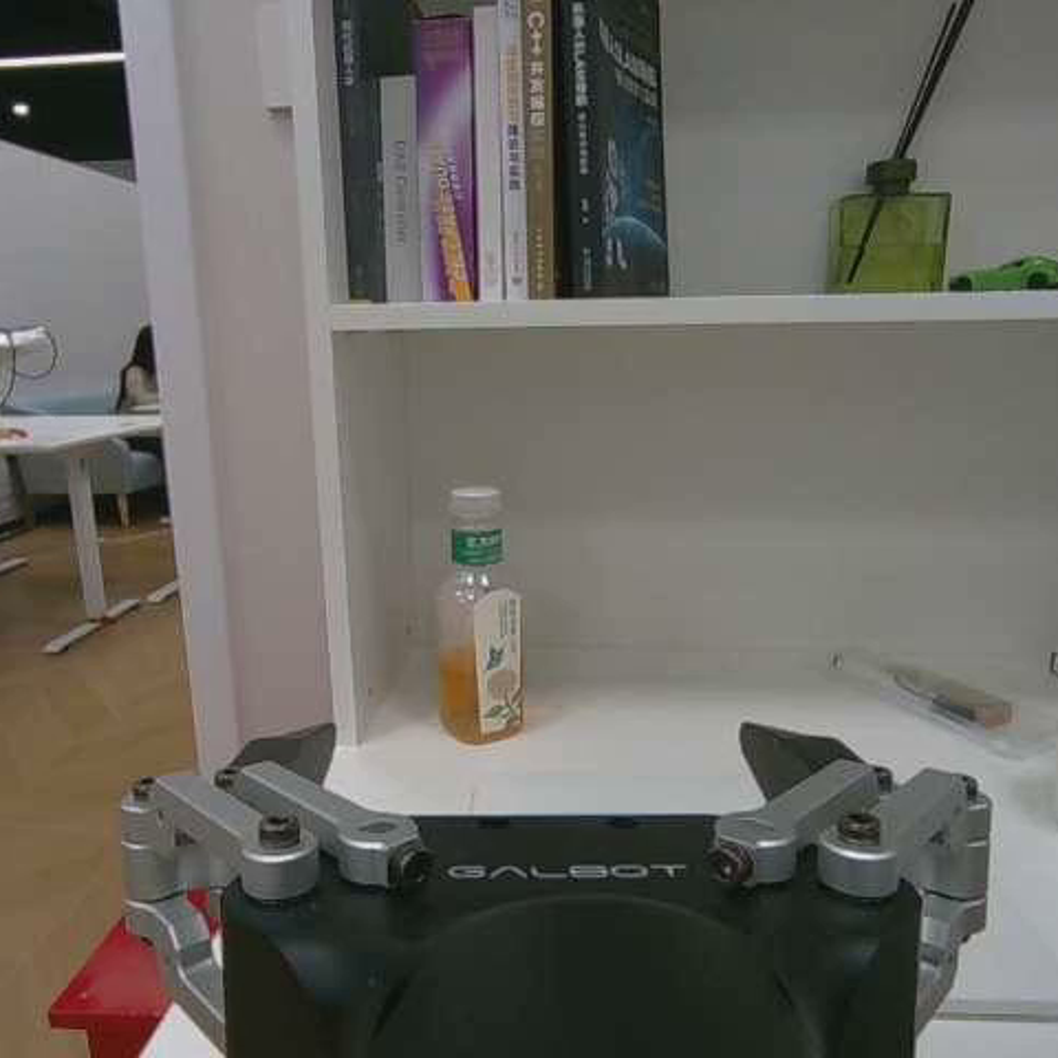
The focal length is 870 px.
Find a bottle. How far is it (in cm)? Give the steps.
Location: (479, 611)
Opposite edges: (437, 616), (521, 614)
Size in pixels = √((521 − 437)² + (616 − 614)²) = 84 px
Physical size ≈ 6.7 cm
Depth = focal length × physical size ÷ size in pixels = 870 × 6.7 ÷ 84 = 69.4 cm
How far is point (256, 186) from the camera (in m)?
0.84
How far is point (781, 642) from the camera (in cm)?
88.9
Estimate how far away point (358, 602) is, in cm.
69.9
